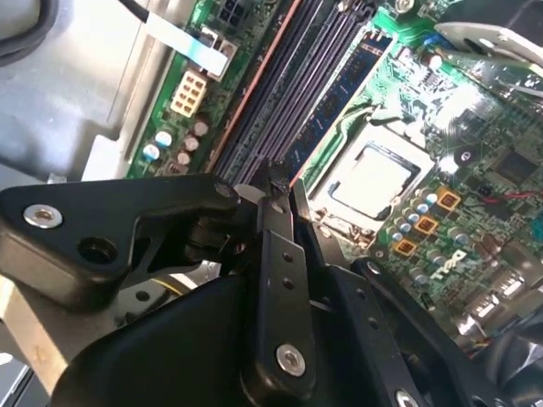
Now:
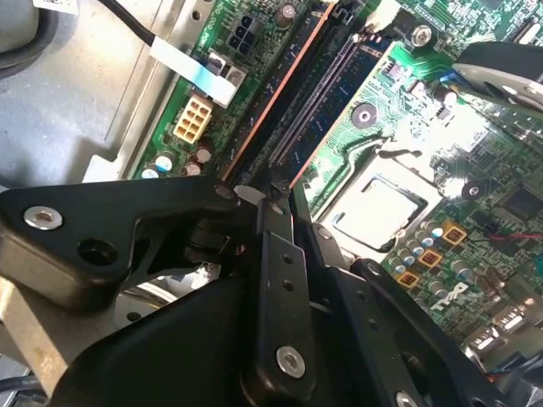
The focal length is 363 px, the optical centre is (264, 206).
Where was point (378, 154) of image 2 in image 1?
[369, 121]
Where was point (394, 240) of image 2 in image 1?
[389, 207]
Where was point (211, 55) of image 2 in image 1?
[204, 30]
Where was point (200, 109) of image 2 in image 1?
[196, 83]
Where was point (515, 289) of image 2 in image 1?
[512, 254]
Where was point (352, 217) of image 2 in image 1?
[347, 186]
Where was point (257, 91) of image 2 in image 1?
[249, 65]
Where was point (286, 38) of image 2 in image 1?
[274, 11]
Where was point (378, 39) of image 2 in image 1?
[362, 6]
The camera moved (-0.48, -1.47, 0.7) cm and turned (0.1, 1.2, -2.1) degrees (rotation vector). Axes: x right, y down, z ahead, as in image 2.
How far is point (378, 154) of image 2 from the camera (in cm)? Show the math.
Match in image 1: (369, 121)
Lens distortion: small
Corrected for the turn = (369, 121) rotated by (-0.1, -1.2, 2.1) degrees = (364, 126)
Shift in y = 126 - 154 = -28 px
Pixels from centre = 126 - 206 = -80 px
Depth = (focal length × move down - pixels from centre × move ahead) / shift = (363 × (-1.47) - (-80) × 0.7) / (-28) = (-533.61 - (-56)) / (-28) = -477.61 / (-28) = 17.1 cm
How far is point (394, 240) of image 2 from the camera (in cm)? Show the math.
Match in image 1: (389, 207)
Lens distortion: small
Corrected for the turn = (389, 207) rotated by (-0.1, -1.2, 2.1) degrees = (380, 212)
Shift in y = 212 - 240 = -28 px
Pixels from centre = 212 - 206 = 6 px
Depth = (focal length × move down - pixels from centre × move ahead) / shift = (363 × (-1.47) - 6 × 0.7) / (-28) = (-533.61 - 4.2) / (-28) = -537.81 / (-28) = 19.2 cm
